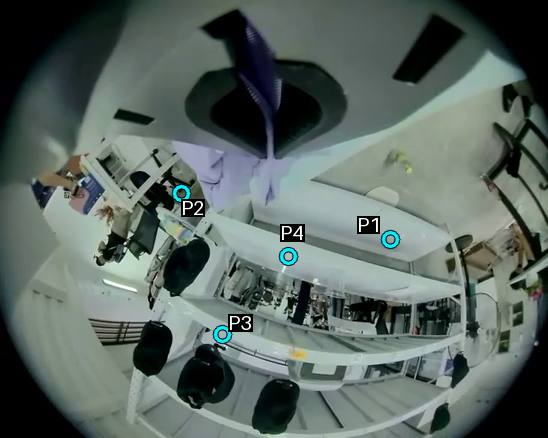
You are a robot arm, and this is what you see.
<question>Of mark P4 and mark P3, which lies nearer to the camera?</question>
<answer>Mark P3 is closer to the camera.</answer>
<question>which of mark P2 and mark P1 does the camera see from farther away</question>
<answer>Mark P2 is further away.</answer>
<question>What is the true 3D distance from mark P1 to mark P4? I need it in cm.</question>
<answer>I'd say 96.4 cm.</answer>
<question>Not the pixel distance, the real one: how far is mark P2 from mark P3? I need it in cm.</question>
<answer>That's roughly 180.2 cm.</answer>
